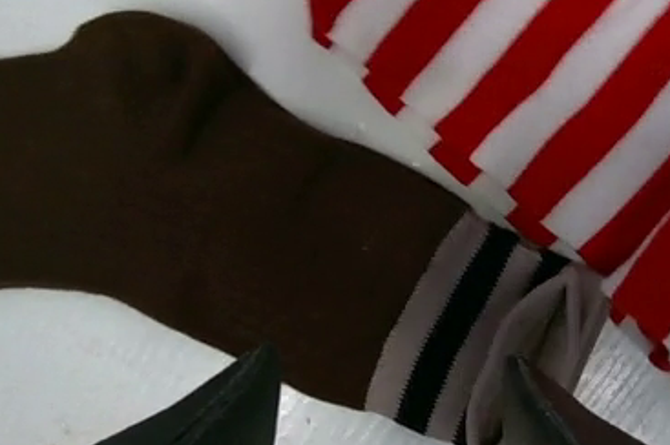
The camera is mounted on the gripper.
Input: If the sock seen at (x=117, y=165) switched sides relative to the gripper, would it end up on the camera's left?
Options: yes | no
Output: no
Input: To set a sponge in the opposite half of the image from the part of the fabric seen at (x=568, y=73), should the robot put it in the right or left half?
Options: left | right
Output: left
